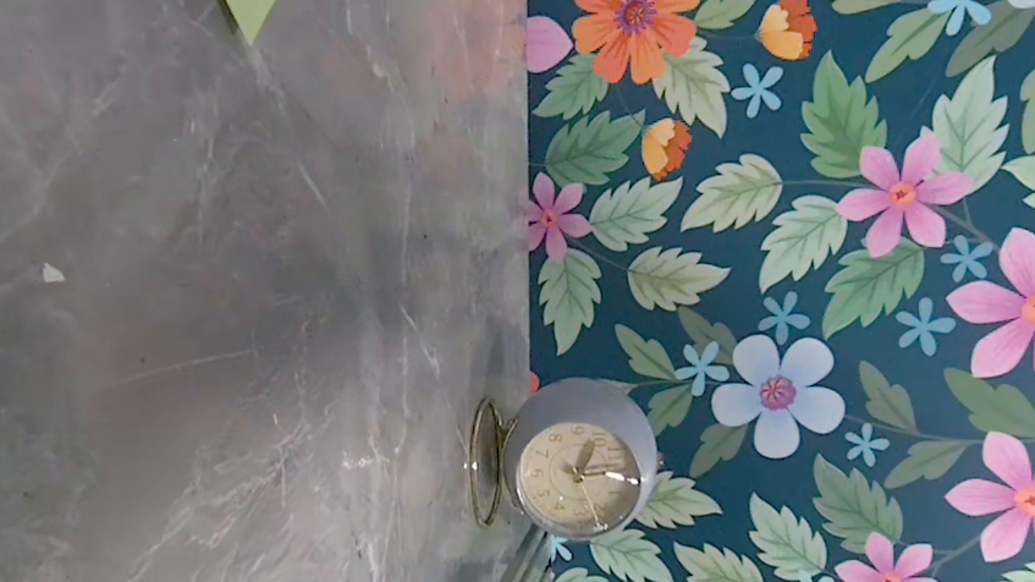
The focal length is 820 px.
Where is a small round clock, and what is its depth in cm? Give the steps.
Pixel: (578, 446)
Edges: (525, 403), (637, 514)
Size in pixels = √((637 − 525)² + (514 − 403)²) = 158 px
Real size ≈ 8.7 cm
Depth = focal length × real size / size in pixels = 820 × 8.7 / 158 = 45.2 cm
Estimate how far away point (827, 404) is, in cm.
60.2
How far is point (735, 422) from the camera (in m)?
0.628
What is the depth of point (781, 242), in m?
0.587
